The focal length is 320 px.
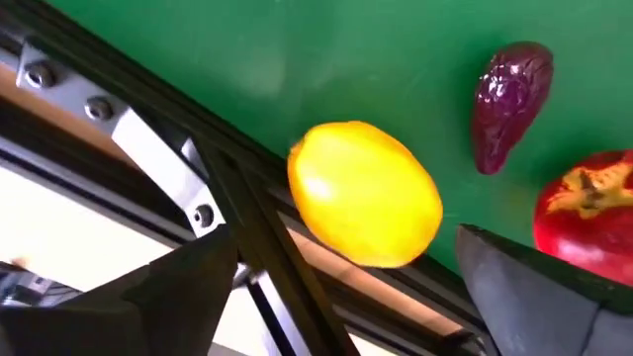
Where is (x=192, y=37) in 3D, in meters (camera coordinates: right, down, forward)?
(-0.049, -0.056, 0.123)

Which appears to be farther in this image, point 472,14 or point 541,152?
point 541,152

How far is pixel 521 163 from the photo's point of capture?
0.156m

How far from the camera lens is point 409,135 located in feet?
0.486

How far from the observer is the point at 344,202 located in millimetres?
118

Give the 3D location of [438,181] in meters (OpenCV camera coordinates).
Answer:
(0.061, 0.000, 0.164)

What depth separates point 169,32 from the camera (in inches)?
4.79

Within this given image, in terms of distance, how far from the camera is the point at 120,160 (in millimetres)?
156

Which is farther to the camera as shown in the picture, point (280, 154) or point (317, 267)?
point (317, 267)

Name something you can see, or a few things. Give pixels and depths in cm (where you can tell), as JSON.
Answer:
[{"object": "red fruit", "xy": [589, 212]}, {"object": "yellow lemon", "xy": [365, 192], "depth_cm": 11.7}]

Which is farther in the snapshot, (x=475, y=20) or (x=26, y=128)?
(x=26, y=128)

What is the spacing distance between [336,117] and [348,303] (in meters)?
0.131

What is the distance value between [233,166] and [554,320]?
4.44 inches

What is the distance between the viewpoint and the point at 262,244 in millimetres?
107

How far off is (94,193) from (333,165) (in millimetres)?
123

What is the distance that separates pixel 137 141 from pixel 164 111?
0.052 feet

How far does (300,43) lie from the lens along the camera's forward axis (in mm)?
124

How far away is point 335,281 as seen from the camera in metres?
0.207
